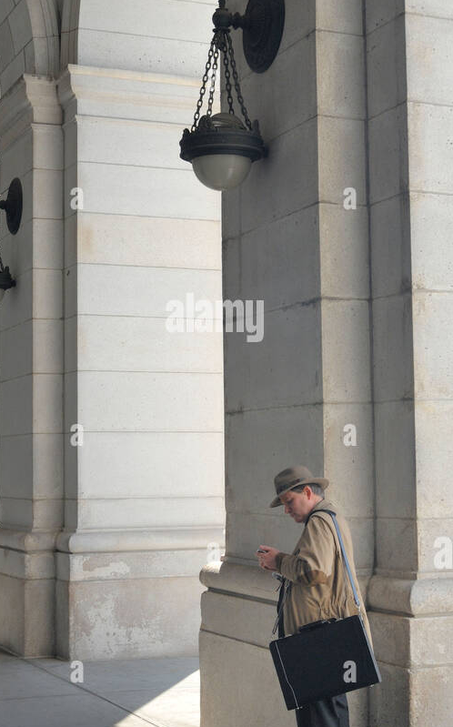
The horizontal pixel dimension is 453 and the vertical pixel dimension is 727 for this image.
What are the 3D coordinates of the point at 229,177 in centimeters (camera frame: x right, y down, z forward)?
(2, -105, 699)

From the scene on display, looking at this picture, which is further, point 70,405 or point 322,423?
point 70,405

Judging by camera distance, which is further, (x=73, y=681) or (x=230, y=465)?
(x=73, y=681)

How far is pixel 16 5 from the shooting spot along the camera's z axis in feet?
37.5

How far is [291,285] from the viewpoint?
22.4 feet

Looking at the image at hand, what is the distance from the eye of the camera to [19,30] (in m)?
11.5

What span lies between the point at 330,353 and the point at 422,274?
2.08ft

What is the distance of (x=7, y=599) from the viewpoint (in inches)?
442

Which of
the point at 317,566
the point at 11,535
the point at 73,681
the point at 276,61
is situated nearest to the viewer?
the point at 317,566

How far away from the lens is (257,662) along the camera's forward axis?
268 inches

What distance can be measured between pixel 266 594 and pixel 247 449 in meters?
0.90

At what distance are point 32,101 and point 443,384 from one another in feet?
20.1

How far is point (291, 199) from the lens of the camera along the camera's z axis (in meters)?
6.84

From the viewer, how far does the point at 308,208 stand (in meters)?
6.64

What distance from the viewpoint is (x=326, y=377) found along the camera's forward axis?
644 cm

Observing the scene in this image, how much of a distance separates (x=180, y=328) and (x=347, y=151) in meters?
4.78

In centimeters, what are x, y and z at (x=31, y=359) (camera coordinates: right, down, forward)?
(-176, -3, 1112)

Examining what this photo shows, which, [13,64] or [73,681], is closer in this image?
[73,681]

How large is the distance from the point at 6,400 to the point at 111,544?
215 cm

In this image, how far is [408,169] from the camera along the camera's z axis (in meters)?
6.27

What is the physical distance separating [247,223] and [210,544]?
13.8 feet

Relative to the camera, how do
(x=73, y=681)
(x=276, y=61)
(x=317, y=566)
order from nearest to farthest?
(x=317, y=566) → (x=276, y=61) → (x=73, y=681)

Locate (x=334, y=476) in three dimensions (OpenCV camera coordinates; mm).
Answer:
(559, 585, 6394)
